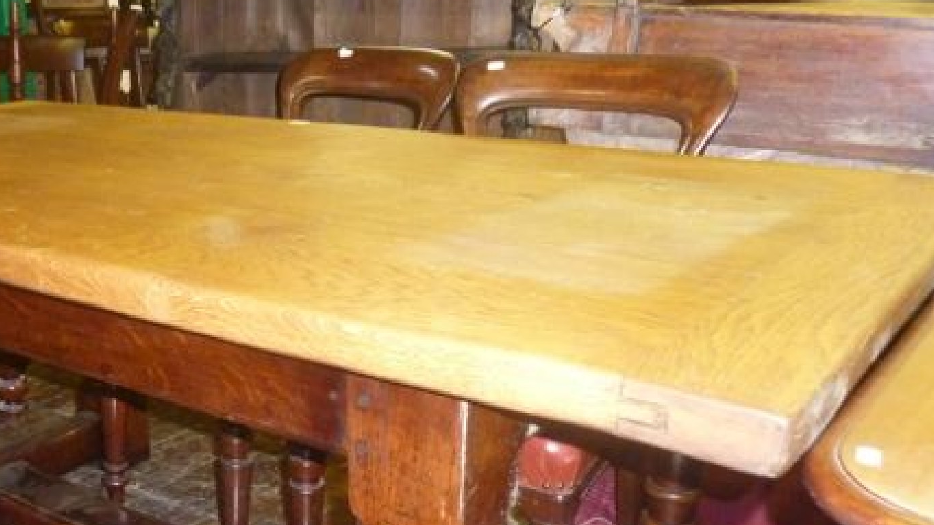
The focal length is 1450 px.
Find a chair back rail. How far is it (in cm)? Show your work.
Pixel: (600, 89)
Opposite edges: (458, 84), (733, 95)
Size in the image = √((733 - 458)² + (95 - 84)²) = 275 px
Actual size ≈ 41.1 cm
Distance from the camera = focal length · actual size / size in the image = 1450 · 41.1 / 275 = 216.7 cm
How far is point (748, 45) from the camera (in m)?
2.898
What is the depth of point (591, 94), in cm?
216.6
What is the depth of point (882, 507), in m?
1.261
